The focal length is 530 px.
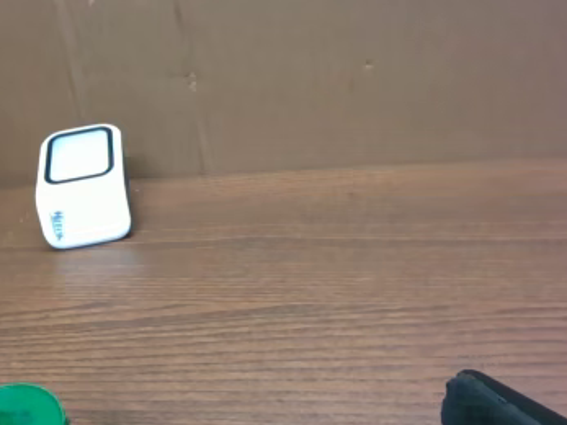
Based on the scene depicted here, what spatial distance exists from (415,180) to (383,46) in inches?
5.63

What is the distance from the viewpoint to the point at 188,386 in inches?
13.45

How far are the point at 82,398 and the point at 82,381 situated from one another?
0.052ft

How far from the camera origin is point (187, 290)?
0.435m

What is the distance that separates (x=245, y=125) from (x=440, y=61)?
21.3 cm

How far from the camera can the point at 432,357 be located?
14.04 inches

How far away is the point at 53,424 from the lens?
215 millimetres

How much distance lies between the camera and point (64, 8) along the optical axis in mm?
565

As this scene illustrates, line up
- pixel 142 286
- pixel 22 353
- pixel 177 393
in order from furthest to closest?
pixel 142 286
pixel 22 353
pixel 177 393

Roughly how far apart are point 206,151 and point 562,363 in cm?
41.7

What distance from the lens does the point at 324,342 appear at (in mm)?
374

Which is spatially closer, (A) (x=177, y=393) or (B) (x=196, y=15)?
(A) (x=177, y=393)

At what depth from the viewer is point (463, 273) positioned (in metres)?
0.435

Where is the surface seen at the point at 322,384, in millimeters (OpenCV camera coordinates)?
(23, 107, 340)

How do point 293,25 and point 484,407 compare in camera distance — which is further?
point 293,25

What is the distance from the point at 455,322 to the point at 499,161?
0.921 ft

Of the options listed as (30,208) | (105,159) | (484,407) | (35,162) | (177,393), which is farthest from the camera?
(35,162)

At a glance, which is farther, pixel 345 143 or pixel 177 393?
pixel 345 143

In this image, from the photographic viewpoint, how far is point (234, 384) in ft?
1.122

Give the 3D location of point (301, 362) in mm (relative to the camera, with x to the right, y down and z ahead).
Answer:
(10, 98, 358)

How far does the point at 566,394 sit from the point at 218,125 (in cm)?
42.4

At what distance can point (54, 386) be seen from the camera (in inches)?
13.58

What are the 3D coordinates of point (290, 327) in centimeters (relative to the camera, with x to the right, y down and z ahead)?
(0.3, 8.2, 38.8)
